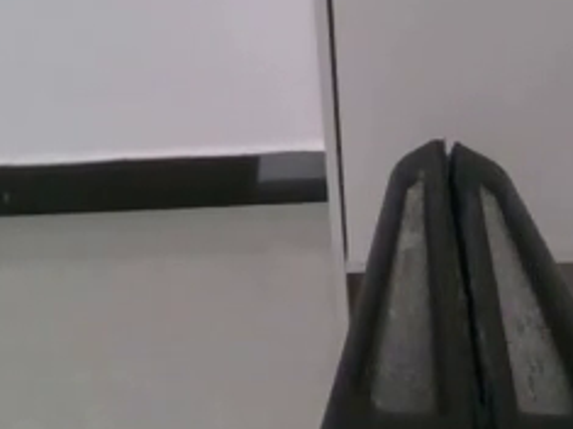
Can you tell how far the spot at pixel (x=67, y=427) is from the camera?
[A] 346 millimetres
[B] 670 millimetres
B
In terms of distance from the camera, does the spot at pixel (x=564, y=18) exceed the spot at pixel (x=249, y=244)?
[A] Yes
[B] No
B
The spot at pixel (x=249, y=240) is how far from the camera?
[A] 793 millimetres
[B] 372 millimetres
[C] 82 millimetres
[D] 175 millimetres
A
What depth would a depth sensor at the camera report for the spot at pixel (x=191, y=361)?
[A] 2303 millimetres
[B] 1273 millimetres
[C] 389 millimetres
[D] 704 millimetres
D
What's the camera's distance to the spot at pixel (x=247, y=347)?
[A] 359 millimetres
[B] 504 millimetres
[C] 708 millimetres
C
